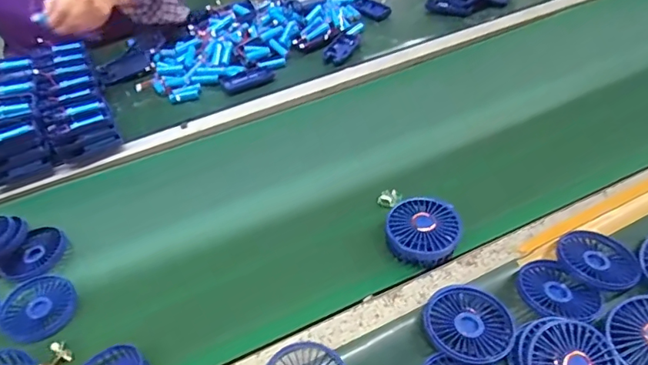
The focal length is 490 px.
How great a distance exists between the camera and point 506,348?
478mm

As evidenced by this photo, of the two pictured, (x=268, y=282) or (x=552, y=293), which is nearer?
(x=552, y=293)

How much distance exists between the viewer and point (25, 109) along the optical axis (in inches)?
29.82

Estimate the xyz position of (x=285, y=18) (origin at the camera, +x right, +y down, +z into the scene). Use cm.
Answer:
(-7.3, -30.0, 93.9)

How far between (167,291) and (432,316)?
0.415 m

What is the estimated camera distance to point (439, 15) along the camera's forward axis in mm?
974

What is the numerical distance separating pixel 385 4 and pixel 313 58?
23.9cm

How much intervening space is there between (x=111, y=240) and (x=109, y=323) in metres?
0.118

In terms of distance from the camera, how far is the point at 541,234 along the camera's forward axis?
58.6cm

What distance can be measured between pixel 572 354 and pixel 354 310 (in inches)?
8.60

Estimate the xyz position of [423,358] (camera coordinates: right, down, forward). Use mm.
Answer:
(103, 183, 496)

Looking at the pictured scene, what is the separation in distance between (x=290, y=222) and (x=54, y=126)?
397 millimetres

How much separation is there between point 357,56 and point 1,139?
0.585 metres

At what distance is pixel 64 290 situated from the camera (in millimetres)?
577

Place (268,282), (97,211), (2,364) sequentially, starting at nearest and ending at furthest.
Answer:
(2,364) → (97,211) → (268,282)

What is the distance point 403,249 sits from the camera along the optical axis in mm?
563

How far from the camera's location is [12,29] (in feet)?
3.099

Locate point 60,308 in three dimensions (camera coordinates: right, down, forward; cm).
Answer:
(-31.2, 15.0, 55.9)

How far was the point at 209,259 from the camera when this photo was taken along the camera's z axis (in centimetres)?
75.5

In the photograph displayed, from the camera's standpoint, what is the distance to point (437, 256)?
1.835 feet

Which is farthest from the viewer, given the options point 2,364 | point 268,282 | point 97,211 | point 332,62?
point 332,62

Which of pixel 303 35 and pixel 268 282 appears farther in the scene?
pixel 303 35

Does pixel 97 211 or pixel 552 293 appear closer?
pixel 552 293
